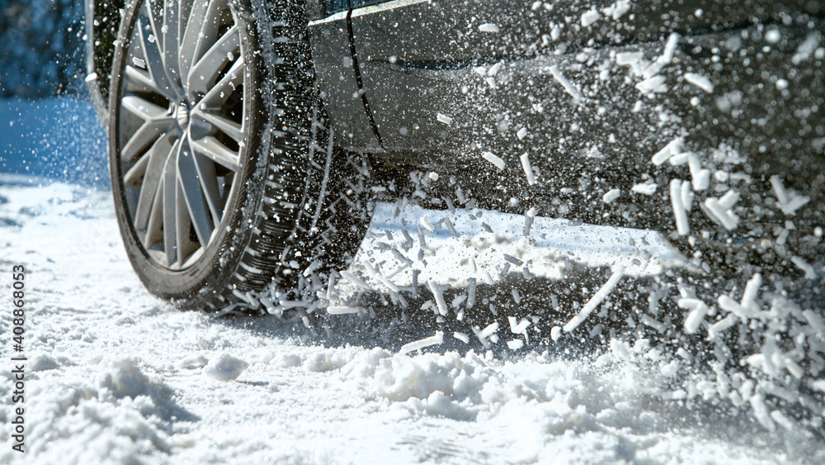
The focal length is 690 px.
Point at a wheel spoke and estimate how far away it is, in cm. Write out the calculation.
Pixel: (170, 210)
Edge pixels: (170, 266), (172, 154)
Size in the image = √((172 − 170)² + (266 − 154)²) = 112 px
Real size ≈ 17.6 cm
Depth = focal length × real size ÷ size in the image = 690 × 17.6 ÷ 112 = 108.4 cm
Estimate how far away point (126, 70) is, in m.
1.166
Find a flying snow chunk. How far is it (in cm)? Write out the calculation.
Pixel: (595, 300)
Edge pixels: (566, 331), (624, 267)
Size in the image = √((624 − 566)² + (331 − 267)²) = 86 px
Real size ≈ 10.3 cm
Depth = focal length × real size ÷ size in the image = 690 × 10.3 ÷ 86 = 82.6 cm
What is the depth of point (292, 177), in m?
0.941
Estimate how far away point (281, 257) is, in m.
0.975
